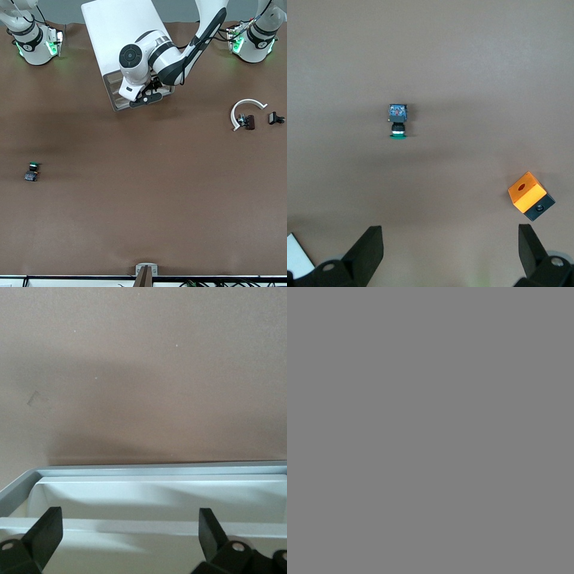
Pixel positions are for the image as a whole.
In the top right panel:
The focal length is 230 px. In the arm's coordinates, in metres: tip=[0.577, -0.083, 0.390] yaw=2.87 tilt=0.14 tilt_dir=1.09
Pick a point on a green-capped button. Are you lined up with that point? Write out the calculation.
Green-capped button: at (397, 121)
Going straight down, the gripper lands at: (464, 128)
Error right in the image: about -0.148 m
Error up in the image: about 0.023 m
Image right, in the arm's axes = (cos(yaw), sin(yaw)) = (cos(2.87), sin(2.87)) = (-0.963, 0.268)
Image up, in the arm's axes = (-sin(yaw), cos(yaw)) = (-0.268, -0.963)
Move = error right * image right + error up * image up = -0.148 * (-0.963, 0.268) + 0.023 * (-0.268, -0.963) = (0.136, -0.062) m
Target = tip + move = (0.577, -0.083) + (0.136, -0.062) = (0.713, -0.145) m
Length of the move = sqrt(0.136^2 + (-0.062)^2) = 0.149 m
Lined up (within 0.02 m)? 0.149 >= 0.02, so no
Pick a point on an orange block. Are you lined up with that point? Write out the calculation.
Orange block: at (530, 195)
Going straight down, the gripper lands at: (464, 128)
Error right in the image: about 0.145 m
Error up in the image: about -0.138 m
Image right, in the arm's axes = (cos(yaw), sin(yaw)) = (cos(2.87), sin(2.87)) = (-0.963, 0.268)
Image up, in the arm's axes = (-sin(yaw), cos(yaw)) = (-0.268, -0.963)
Move = error right * image right + error up * image up = 0.145 * (-0.963, 0.268) + (-0.138) * (-0.268, -0.963) = (-0.103, 0.172) m
Target = tip + move = (0.577, -0.083) + (-0.103, 0.172) = (0.474, 0.089) m
Length of the move = sqrt((-0.103)^2 + 0.172^2) = 0.200 m
Lined up (within 0.02 m)? 0.200 >= 0.02, so no
